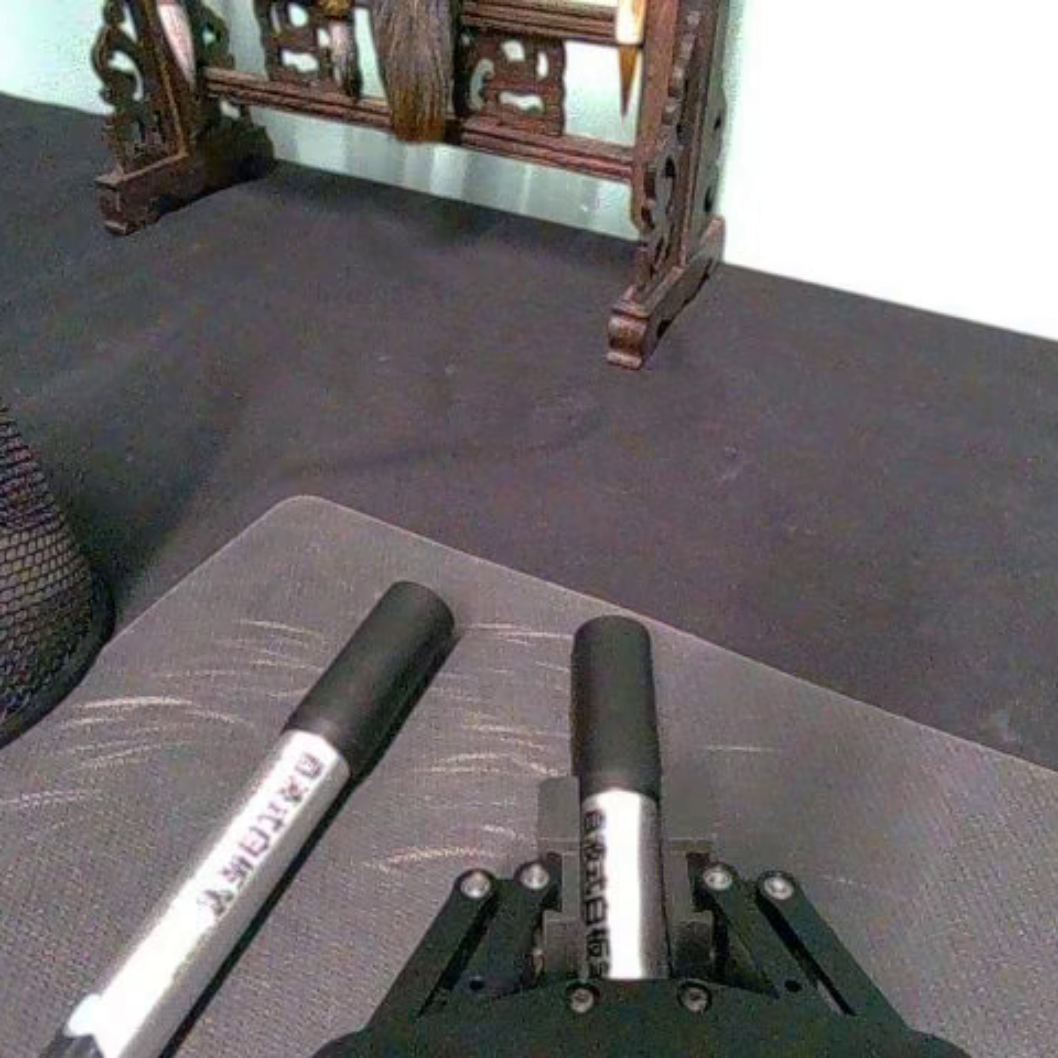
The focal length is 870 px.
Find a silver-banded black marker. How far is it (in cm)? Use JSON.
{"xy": [360, 699], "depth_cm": 18.9}
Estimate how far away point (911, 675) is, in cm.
21.8
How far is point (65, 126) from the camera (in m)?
0.497
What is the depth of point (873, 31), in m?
0.312
